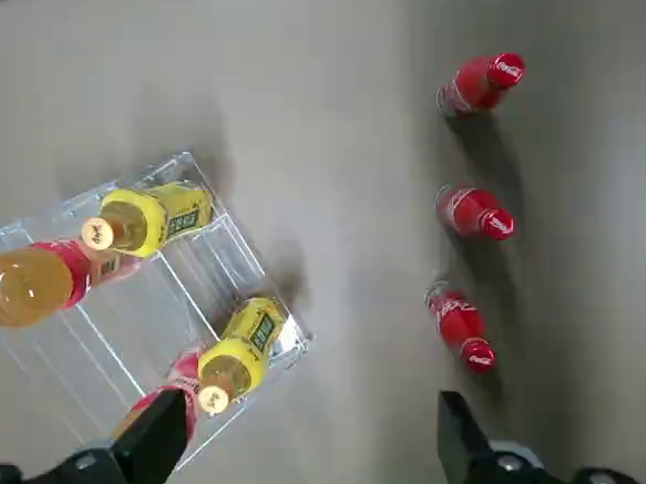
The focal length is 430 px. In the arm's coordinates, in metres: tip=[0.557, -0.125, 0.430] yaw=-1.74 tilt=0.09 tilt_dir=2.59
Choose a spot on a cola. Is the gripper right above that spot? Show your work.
Cola: at (474, 208)
Where the gripper would land: (347, 230)
Offset right in the picture: about 0.132 m
Offset up in the picture: about 0.042 m
Picture right, in the arm's axes = (cos(yaw), sin(yaw)) = (cos(-1.74), sin(-1.74)) = (-0.168, -0.986)
Picture up, in the arm's axes = (-sin(yaw), cos(yaw)) = (0.986, -0.168)
Move = offset right * picture right + offset up * picture up = 0.132 * (-0.168, -0.986) + 0.042 * (0.986, -0.168) = (0.019, -0.137) m
Target = tip + move = (0.557, -0.125) + (0.019, -0.137) = (0.576, -0.262) m
Length of the move = sqrt(0.019^2 + (-0.137)^2) = 0.138 m
Lined up (within 0.02 m)? 0.138 >= 0.02, so no
